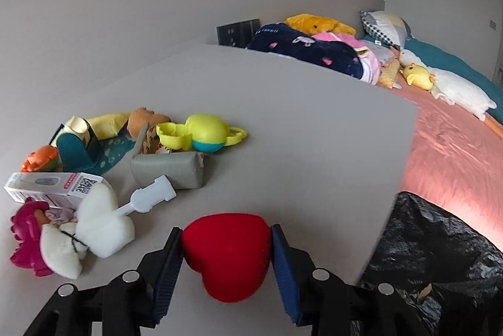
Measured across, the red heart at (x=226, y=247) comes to 4 centimetres.
